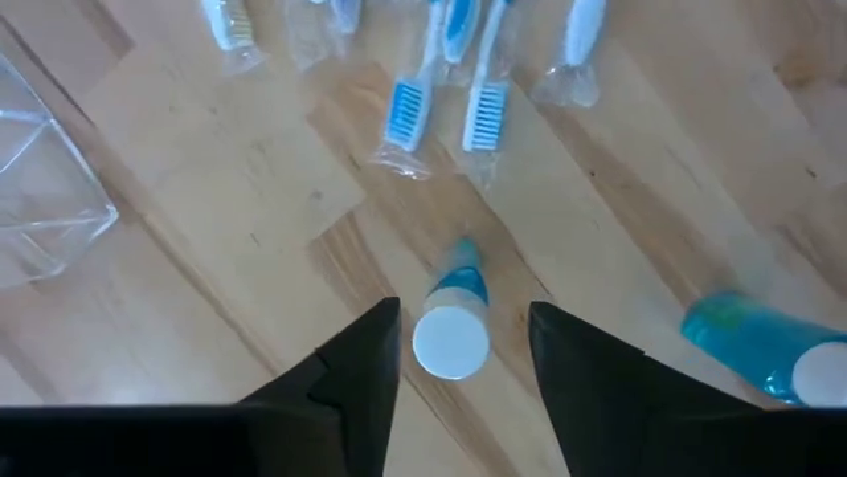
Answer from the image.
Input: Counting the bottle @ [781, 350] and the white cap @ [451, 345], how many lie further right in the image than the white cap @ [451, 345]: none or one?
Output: one
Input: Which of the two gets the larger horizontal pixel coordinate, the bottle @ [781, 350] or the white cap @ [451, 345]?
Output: the bottle
